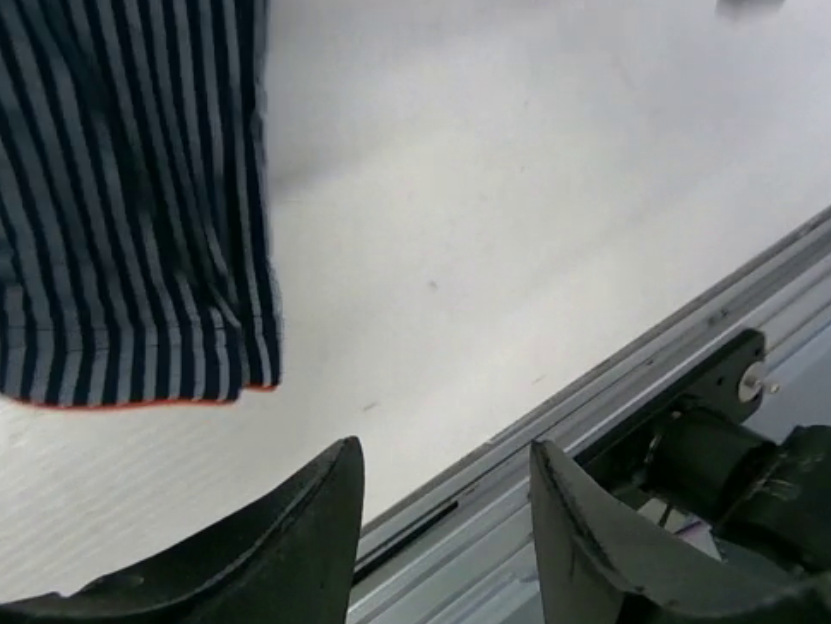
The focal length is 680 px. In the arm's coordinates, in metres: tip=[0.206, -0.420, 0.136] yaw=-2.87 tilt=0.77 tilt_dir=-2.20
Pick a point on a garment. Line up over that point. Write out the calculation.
Garment: at (100, 74)
Going straight down, the gripper lands at: (283, 327)
Gap right in the picture ~ -0.036 m
Gap up in the picture ~ 0.075 m
Picture right, in the arm's axes = (cos(yaw), sin(yaw)) = (cos(-2.87), sin(-2.87)) = (-0.963, -0.268)
Picture up, in the arm's axes = (-sin(yaw), cos(yaw)) = (0.268, -0.963)
Move = gap right * picture right + gap up * picture up = -0.036 * (-0.963, -0.268) + 0.075 * (0.268, -0.963) = (0.055, -0.063) m
New position = tip + move = (0.206, -0.420) + (0.055, -0.063) = (0.261, -0.483) m
Distance to move = sqrt(0.055**2 + (-0.063)**2) = 0.084 m
Already lined up (within 0.02 m)? 0.084 >= 0.02, so no
